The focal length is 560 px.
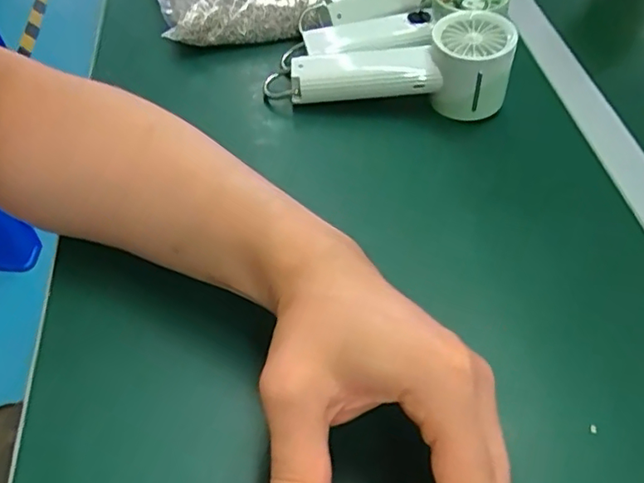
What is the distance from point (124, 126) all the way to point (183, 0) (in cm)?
25.5

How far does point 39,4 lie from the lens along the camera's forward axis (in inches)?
81.70

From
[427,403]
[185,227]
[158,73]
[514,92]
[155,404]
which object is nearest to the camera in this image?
[427,403]

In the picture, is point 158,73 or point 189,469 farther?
point 158,73

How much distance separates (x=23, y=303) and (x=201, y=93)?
956 mm

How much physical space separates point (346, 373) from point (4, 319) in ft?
4.042

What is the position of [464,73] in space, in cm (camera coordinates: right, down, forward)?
(10.8, -12.7, 42.4)

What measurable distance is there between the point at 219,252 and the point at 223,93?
265mm

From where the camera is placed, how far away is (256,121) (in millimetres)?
486

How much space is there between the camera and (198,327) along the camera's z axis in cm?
32.1

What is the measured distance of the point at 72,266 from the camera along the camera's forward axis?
34.1cm

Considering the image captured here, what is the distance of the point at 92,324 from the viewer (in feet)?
1.089

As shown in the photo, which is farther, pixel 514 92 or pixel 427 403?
pixel 514 92

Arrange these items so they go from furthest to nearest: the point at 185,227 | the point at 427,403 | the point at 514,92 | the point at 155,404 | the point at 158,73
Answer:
the point at 158,73
the point at 514,92
the point at 155,404
the point at 185,227
the point at 427,403

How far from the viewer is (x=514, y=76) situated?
486 millimetres

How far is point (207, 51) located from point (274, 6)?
73 millimetres

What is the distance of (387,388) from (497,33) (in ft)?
1.068

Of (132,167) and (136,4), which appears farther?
(136,4)

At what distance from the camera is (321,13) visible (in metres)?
0.504

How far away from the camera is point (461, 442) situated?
7.90 inches

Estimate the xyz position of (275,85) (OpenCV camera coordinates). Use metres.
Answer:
(-0.038, -0.128, 0.462)

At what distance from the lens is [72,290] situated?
337 millimetres

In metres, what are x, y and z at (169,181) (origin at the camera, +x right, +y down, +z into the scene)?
(-0.075, -0.030, 0.277)
